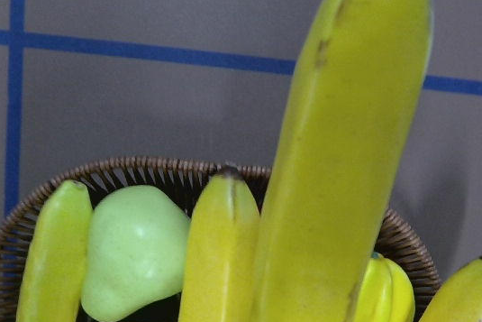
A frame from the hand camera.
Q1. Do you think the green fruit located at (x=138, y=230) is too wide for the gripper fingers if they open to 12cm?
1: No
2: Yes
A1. 1: No

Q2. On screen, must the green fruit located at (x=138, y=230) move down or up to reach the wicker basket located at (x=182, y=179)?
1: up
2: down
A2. 1: up

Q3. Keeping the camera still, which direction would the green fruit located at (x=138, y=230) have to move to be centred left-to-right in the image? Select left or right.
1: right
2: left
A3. 1: right

